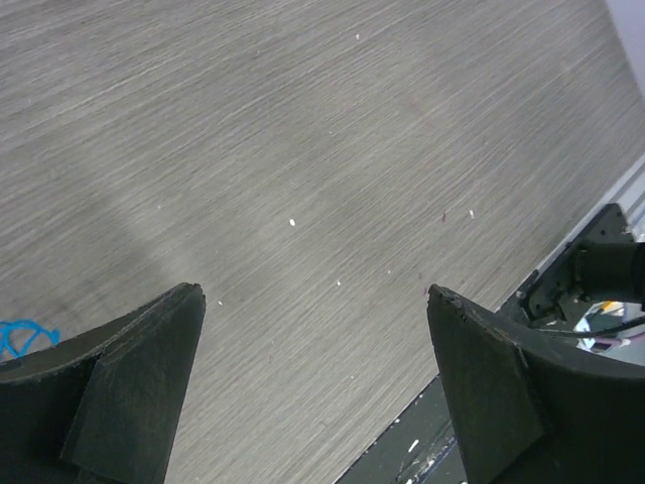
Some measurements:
What's the camera's distance to the blue coil at pixel x=18, y=338? -> 23.0 cm
With pixel x=101, y=28 as zero, what's the depth of pixel x=282, y=427? -> 4.0 cm
How much distance separates the camera from pixel x=618, y=296? -> 39.5 cm
How far back from the lens is pixel x=293, y=376? -> 30.1 cm
